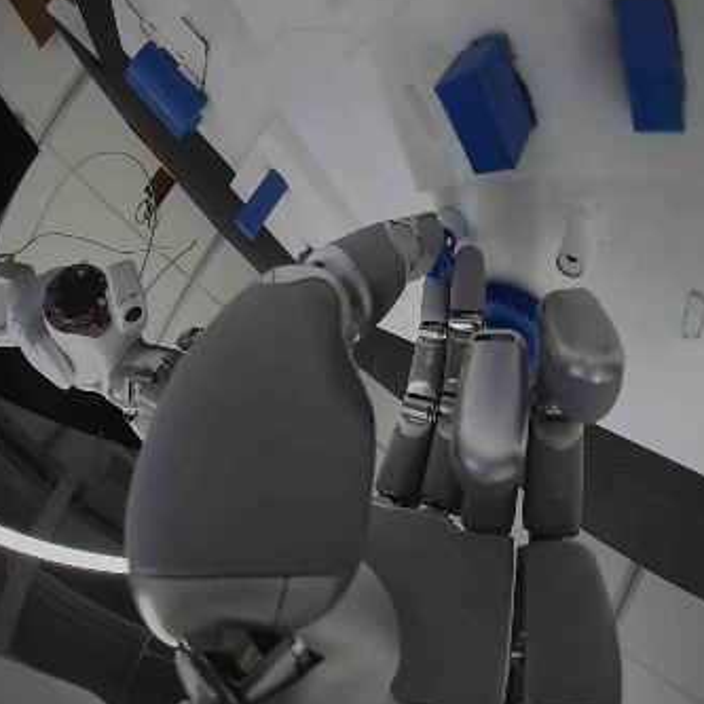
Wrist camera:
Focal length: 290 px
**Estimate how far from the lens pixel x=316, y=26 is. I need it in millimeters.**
77 mm

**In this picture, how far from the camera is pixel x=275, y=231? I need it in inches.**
10.5 in

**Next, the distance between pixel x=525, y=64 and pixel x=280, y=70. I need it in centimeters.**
10.8 cm

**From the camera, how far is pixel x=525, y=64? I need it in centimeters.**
4.5 cm

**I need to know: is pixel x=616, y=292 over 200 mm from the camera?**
No

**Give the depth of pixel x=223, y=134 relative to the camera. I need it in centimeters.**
20.1 cm

